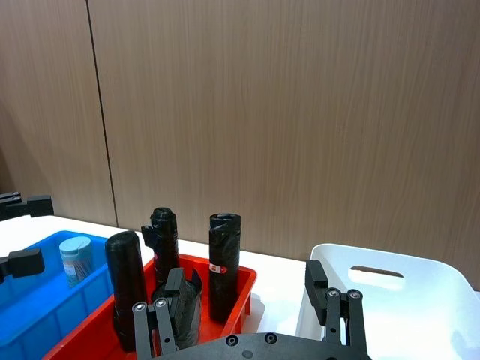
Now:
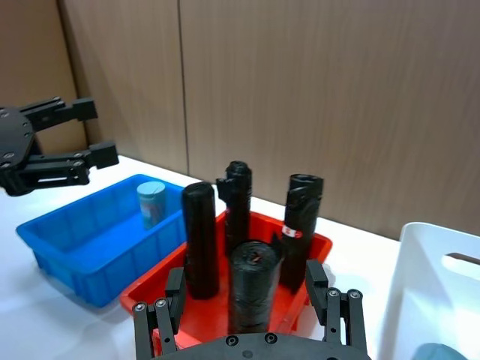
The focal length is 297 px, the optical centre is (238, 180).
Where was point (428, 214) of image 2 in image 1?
[336, 237]
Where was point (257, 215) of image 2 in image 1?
[186, 257]
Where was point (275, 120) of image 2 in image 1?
[197, 166]
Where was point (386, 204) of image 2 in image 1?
[302, 232]
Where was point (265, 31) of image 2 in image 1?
[179, 89]
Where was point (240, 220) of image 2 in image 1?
[169, 264]
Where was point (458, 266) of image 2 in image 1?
[363, 277]
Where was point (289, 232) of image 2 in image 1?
[215, 268]
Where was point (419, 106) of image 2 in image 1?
[313, 146]
